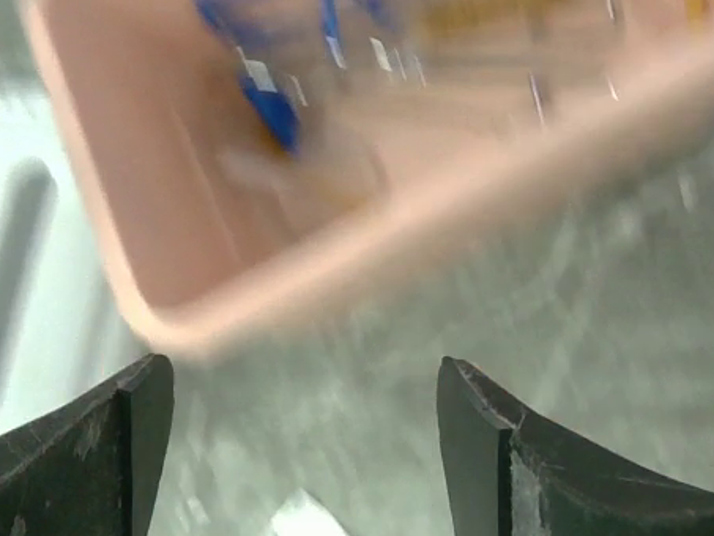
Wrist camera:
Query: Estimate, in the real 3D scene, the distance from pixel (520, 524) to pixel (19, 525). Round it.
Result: 6 cm
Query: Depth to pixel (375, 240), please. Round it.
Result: 24 cm
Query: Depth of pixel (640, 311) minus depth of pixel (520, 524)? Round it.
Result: 26 cm
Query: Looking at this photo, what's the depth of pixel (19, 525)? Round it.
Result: 8 cm
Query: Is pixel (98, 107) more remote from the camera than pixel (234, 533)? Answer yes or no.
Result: no
